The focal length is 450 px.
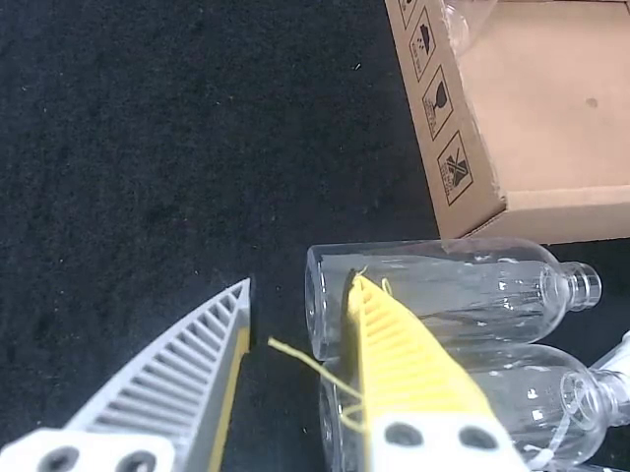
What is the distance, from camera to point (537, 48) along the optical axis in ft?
0.863

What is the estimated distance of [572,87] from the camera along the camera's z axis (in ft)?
0.835

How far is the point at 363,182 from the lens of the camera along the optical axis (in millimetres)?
219

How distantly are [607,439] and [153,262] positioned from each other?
20.3cm

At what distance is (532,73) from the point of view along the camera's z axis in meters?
0.256

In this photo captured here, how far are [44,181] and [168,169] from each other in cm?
5.6

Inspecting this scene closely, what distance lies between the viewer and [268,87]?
0.239m

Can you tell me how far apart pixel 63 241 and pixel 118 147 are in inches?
2.03

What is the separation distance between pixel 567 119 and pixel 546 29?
0.062 m

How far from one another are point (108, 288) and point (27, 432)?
5.9cm

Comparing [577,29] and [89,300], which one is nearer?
[89,300]

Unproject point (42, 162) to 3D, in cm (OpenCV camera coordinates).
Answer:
(-12.3, -3.2, 21.1)

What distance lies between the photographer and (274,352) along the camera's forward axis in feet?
0.608

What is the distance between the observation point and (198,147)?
221 millimetres

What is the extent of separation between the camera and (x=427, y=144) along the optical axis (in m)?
0.224

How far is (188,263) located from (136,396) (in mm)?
115

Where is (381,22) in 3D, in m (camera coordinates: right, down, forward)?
(0.045, -0.121, 0.263)

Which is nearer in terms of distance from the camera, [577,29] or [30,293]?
[30,293]

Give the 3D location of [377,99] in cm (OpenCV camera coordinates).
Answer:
(3.9, -7.0, 24.0)

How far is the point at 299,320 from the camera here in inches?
7.50
